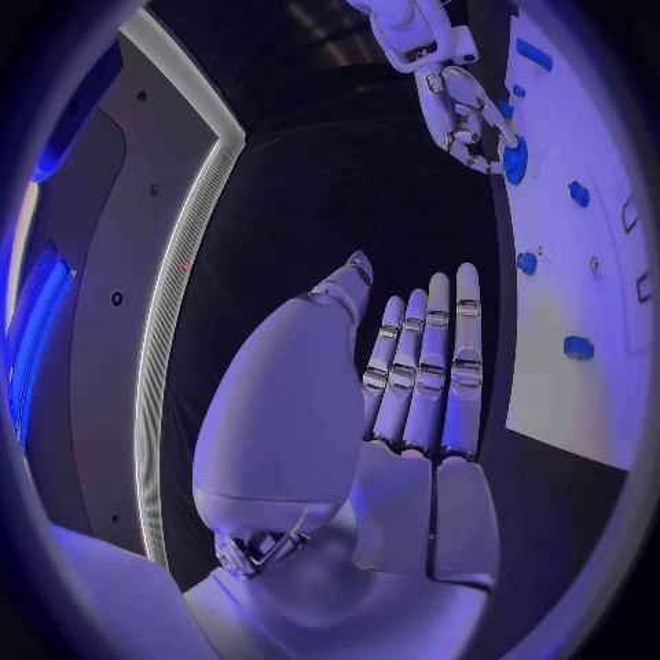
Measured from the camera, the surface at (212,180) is 106.1 centimetres away.
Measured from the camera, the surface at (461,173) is 54.6 centimetres away.
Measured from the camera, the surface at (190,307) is 96.3 centimetres away.
